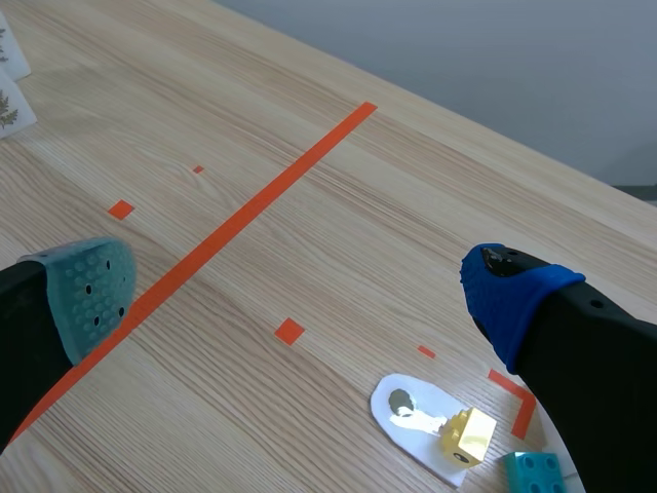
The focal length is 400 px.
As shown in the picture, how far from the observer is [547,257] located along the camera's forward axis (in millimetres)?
427

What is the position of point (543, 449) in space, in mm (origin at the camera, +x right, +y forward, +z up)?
(165, 313, -162)

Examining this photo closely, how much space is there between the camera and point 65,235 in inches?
14.93

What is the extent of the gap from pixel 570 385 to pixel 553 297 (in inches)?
0.67

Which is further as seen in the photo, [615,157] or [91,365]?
[615,157]

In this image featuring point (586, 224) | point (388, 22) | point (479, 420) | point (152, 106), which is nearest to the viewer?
point (479, 420)

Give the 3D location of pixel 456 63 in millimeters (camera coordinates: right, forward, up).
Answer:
(311, 1024, 465)

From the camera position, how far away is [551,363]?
8.2 cm

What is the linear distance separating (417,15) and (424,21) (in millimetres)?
24

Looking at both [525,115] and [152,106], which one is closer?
[152,106]

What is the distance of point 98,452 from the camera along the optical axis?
282 millimetres

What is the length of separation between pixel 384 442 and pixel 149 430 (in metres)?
0.176

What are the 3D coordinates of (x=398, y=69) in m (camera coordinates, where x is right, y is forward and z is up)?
(0.164, 1.030, 0.451)

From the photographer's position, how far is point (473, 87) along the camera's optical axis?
1.094m

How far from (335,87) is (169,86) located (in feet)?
0.723

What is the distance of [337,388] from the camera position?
325 millimetres

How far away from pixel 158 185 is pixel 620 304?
1.618 ft

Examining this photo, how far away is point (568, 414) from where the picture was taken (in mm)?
78

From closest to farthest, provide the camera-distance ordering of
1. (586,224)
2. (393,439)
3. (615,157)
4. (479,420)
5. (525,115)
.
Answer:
(479,420)
(393,439)
(586,224)
(525,115)
(615,157)

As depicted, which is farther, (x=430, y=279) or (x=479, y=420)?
(x=430, y=279)

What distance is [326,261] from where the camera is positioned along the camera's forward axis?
0.394m

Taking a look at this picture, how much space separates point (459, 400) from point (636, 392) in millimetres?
293

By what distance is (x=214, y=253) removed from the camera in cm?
38.6
